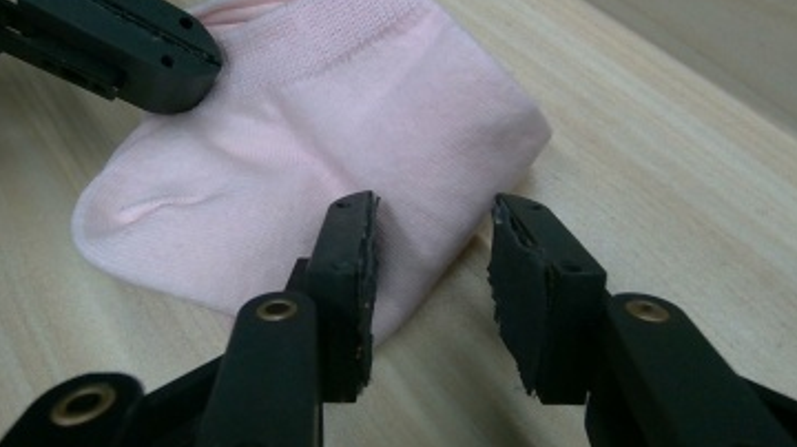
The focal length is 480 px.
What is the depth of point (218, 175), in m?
0.12
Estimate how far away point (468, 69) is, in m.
0.09
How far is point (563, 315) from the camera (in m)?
0.07
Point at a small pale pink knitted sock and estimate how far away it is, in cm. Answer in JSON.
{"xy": [364, 100], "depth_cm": 11.3}
